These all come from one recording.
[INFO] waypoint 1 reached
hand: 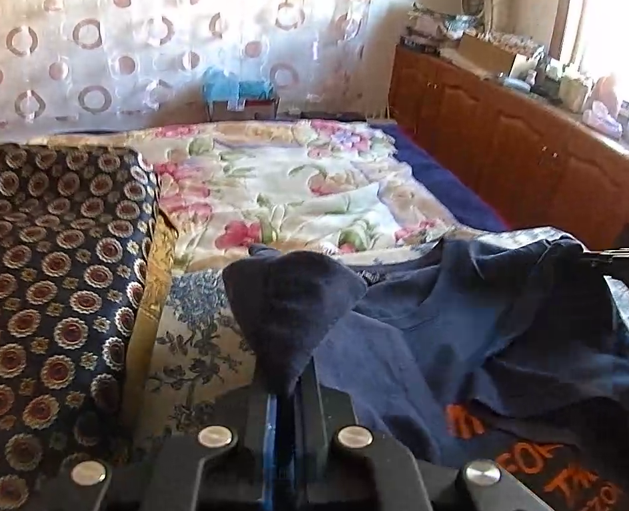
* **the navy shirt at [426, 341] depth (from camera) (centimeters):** 29.1
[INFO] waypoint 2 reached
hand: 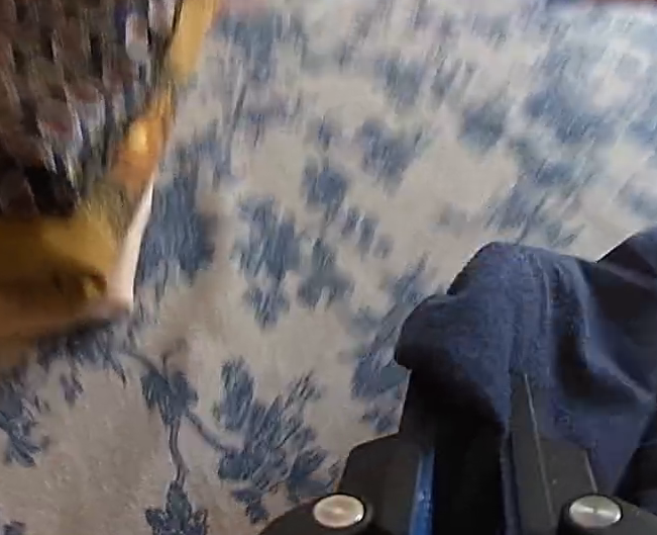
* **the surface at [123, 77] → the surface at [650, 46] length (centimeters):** 39.6
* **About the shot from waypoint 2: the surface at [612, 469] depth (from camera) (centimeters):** 14.0
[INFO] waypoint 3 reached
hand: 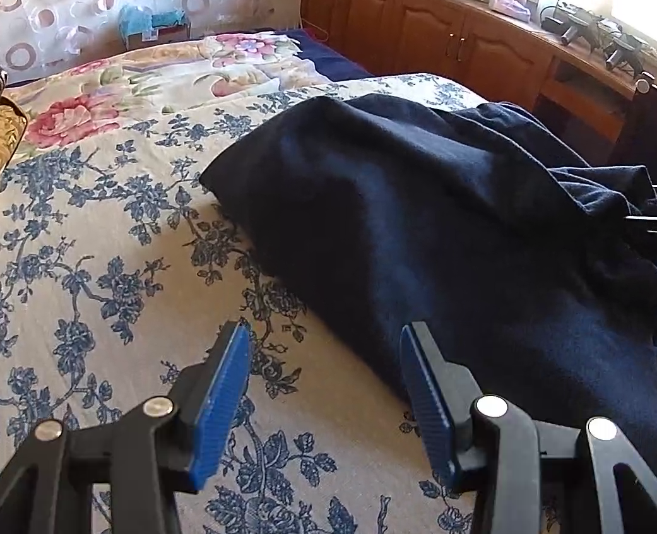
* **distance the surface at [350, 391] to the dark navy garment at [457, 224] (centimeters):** 10.7
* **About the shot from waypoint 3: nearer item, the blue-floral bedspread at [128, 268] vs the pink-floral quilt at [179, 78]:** blue-floral bedspread
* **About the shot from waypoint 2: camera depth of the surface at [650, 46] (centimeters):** 41.6
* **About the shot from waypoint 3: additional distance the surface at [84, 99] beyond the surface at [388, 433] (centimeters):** 68.0
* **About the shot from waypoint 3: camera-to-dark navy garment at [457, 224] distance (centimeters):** 20.7
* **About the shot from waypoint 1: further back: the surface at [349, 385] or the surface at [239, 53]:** surface at [239, 53]
